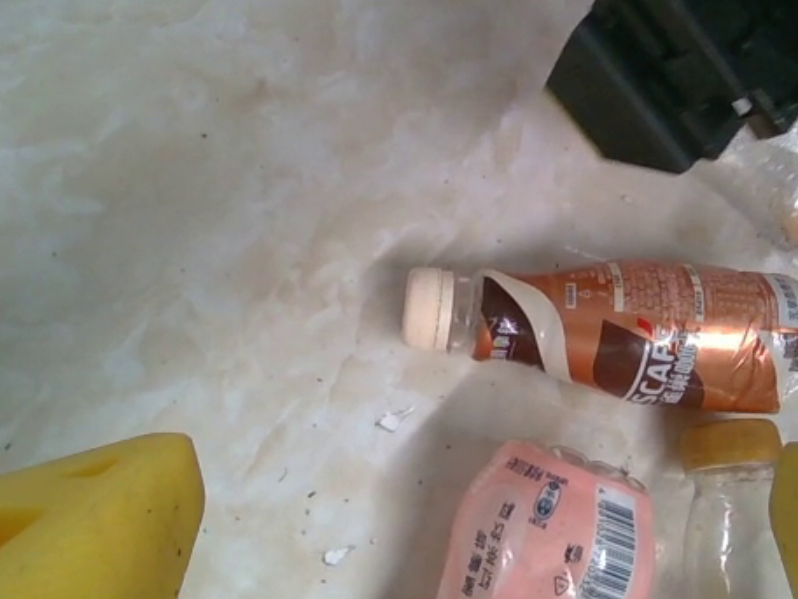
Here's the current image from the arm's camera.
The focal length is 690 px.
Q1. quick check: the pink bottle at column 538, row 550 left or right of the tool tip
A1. Right.

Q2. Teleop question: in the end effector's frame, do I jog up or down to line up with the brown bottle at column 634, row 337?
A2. Down.

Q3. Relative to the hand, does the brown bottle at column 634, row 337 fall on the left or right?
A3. Right.

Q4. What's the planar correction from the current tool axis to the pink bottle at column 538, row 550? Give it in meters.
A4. 0.016 m to the right, then 0.114 m down.

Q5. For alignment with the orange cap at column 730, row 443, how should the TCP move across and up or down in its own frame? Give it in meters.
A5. 0.098 m to the right, then 0.129 m down.

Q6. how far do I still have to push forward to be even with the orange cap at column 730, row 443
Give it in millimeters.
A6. 139 mm.

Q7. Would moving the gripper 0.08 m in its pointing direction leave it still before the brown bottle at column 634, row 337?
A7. Yep.

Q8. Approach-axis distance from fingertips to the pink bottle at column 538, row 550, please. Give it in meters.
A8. 0.078 m.

